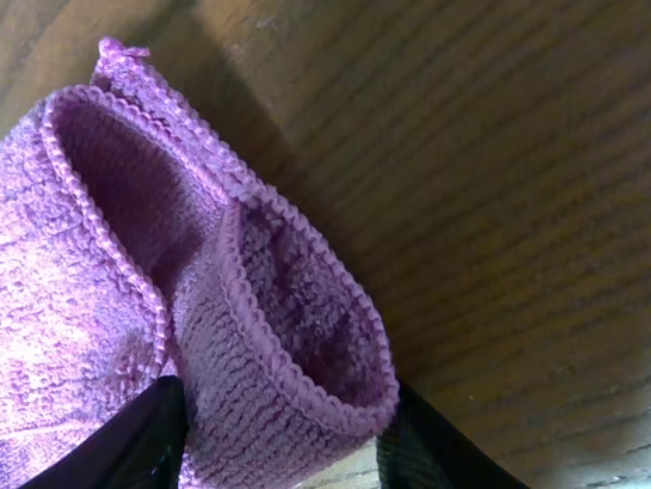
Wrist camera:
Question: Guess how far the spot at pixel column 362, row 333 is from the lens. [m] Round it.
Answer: 0.09 m

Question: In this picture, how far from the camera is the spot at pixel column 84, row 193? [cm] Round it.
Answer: 9 cm

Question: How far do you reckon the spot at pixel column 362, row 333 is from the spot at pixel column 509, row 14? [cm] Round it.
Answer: 6 cm

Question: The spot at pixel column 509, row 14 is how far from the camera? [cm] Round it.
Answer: 8 cm

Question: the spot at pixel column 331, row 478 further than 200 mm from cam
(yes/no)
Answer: No

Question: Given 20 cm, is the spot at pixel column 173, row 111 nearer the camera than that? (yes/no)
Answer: Yes

